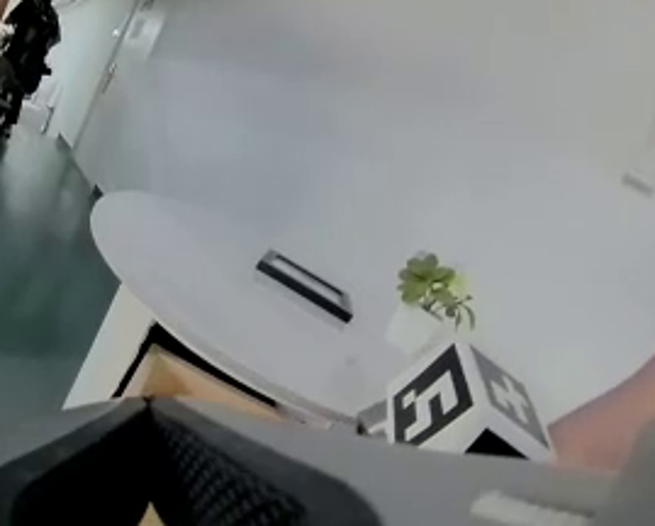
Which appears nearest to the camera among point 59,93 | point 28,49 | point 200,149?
point 200,149

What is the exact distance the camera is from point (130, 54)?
8.978 ft

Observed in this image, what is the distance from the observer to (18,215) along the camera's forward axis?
1.603 m

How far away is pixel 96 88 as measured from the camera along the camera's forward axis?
3.103 meters

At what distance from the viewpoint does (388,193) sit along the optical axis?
1314 mm

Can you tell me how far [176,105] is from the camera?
212.1 centimetres

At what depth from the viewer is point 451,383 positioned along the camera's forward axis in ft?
0.681

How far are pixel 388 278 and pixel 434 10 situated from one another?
38.27 inches

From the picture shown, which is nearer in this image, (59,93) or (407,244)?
(407,244)

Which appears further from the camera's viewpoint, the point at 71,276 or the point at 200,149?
the point at 200,149

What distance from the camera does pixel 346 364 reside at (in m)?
0.437

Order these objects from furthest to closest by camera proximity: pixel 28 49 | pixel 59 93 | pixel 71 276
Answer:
pixel 59 93 → pixel 28 49 → pixel 71 276

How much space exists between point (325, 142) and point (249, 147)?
426 mm

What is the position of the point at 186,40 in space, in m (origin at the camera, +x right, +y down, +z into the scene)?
(-0.871, -1.586, 2.192)

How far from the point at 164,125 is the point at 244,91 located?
77.7 cm

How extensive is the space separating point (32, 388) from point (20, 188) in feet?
6.166

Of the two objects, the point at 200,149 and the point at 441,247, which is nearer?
the point at 441,247

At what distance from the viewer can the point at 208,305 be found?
0.349 meters

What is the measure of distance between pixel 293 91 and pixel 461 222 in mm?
935

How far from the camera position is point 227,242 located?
0.603 metres

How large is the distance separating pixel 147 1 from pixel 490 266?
3.643 m

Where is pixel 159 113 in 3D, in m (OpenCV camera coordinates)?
(-1.102, -1.061, 2.247)

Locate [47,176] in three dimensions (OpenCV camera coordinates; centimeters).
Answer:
(-232.2, -73.4, 243.7)
